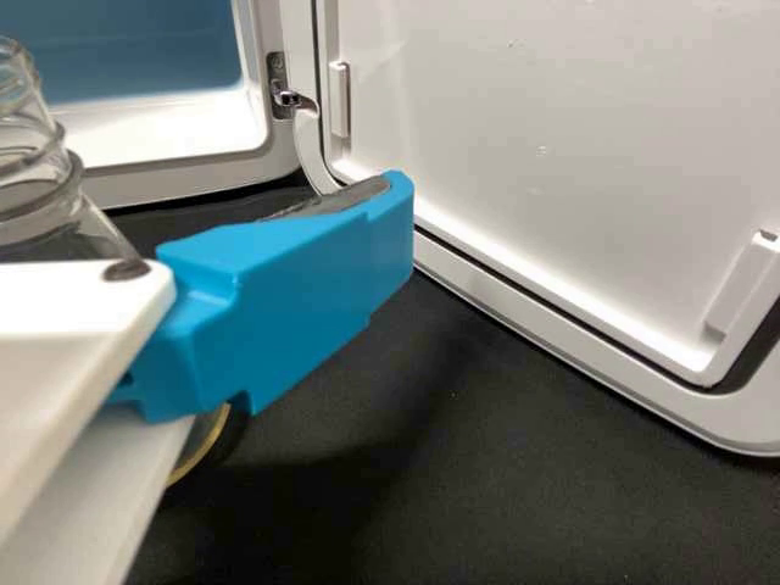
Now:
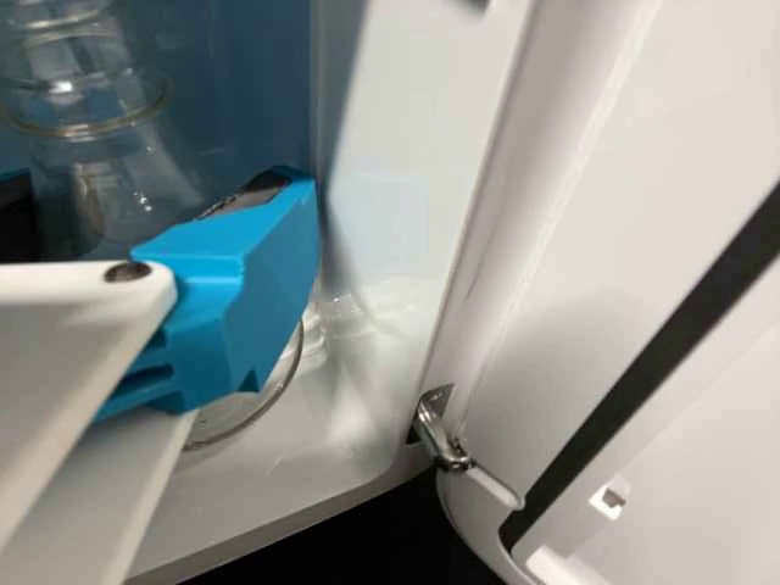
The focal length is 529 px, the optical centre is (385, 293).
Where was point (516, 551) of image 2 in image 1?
[325, 155]
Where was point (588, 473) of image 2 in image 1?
[322, 42]
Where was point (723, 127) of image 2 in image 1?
out of view
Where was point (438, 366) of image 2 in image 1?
[266, 27]
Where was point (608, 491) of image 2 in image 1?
[339, 60]
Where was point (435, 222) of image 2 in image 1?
out of view
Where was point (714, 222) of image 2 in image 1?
out of view
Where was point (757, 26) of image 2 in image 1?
out of view
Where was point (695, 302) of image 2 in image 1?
out of view
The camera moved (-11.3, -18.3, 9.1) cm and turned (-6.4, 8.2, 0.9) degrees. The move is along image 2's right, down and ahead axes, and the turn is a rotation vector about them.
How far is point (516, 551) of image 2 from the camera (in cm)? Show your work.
In image 1: (325, 155)
Lens distortion: small
With the camera's turn undone = (325, 155) rotated by (6.4, -8.2, -0.9) degrees = (240, 86)
Disparity in y = 86 - 551 = -465 px
Pixels from centre = 86 - 293 = -207 px
Depth = (focal length × move down - pixels from centre × move ahead) / disparity = (529 × (-18.3) - (-207) × 9.1) / (-465) = (-9680.7 - (-1883.7)) / (-465) = -7797 / (-465) = 16.8 cm
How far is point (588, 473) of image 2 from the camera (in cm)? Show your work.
In image 1: (322, 42)
Lens distortion: small
With the camera's turn undone = (322, 42) rotated by (6.4, -8.2, -0.9) degrees = (232, -42)
Disparity in y = -42 - 473 = -515 px
Pixels from centre = -42 - 293 = -335 px
Depth = (focal length × move down - pixels from centre × move ahead) / disparity = (529 × (-18.3) - (-335) × 9.1) / (-515) = (-9680.7 - (-3048.5)) / (-515) = -6632.2 / (-515) = 12.9 cm
